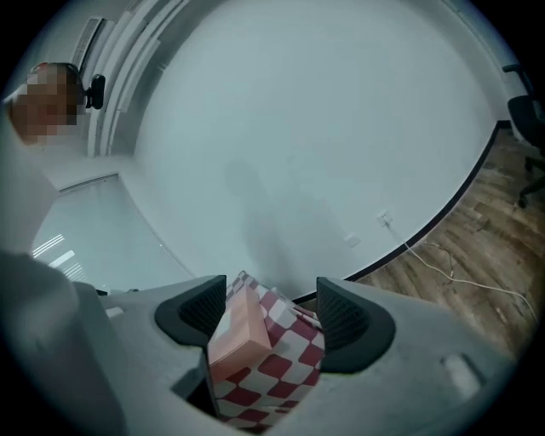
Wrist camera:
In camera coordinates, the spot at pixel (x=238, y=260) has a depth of 100.3 cm.
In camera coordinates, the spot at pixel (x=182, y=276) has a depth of 90.4 cm.
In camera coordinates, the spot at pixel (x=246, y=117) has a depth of 63.2 cm.
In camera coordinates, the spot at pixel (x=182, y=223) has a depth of 101.0 cm.
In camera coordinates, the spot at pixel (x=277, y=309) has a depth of 30.1 cm.
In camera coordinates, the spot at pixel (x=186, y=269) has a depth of 95.9 cm.
